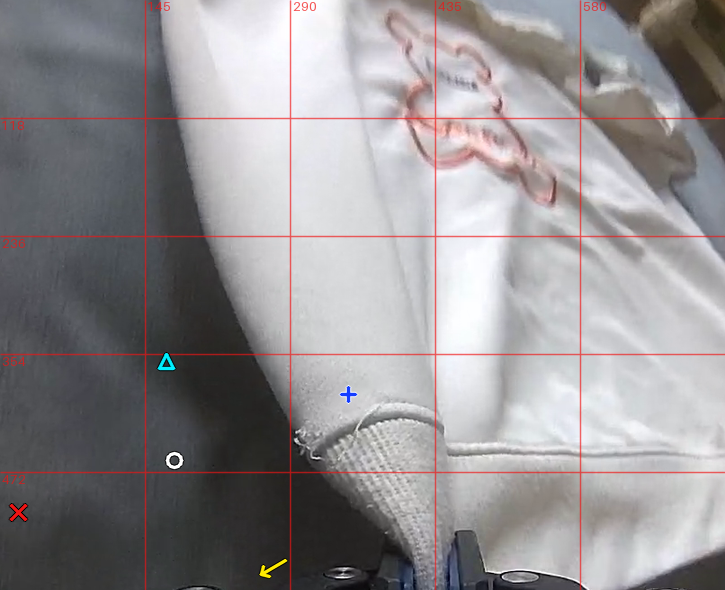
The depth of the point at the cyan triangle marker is 24.1 cm.
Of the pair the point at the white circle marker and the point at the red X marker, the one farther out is the point at the white circle marker.
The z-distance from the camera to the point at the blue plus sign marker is 15.6 cm.
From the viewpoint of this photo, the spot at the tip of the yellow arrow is 21.4 cm away.
